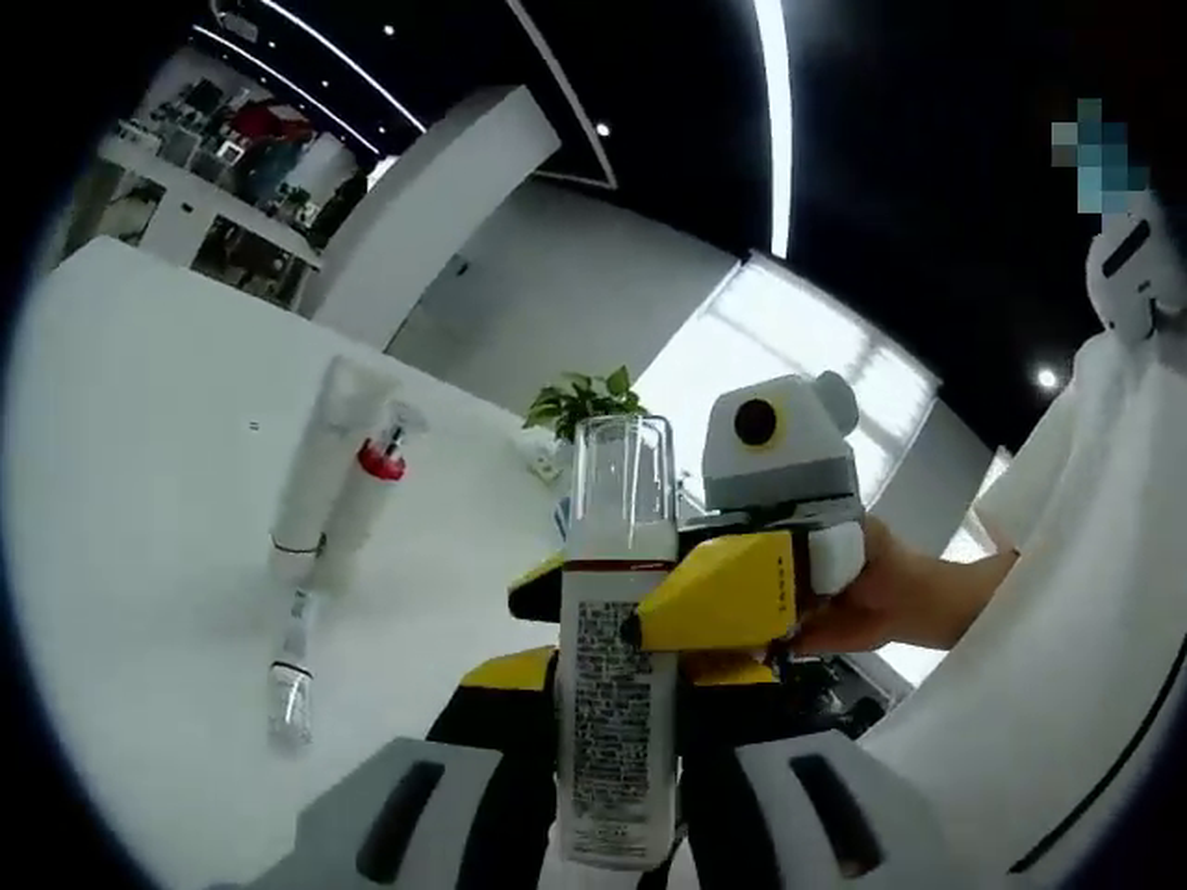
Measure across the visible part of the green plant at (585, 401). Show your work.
Real size ≈ 36.4 cm
Endpoints: (523, 425), (631, 384)
Size in the image = √((631 − 523)² + (425 − 384)²) = 116 px
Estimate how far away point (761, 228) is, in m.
2.431
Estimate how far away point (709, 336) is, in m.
2.519
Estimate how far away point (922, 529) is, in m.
2.019
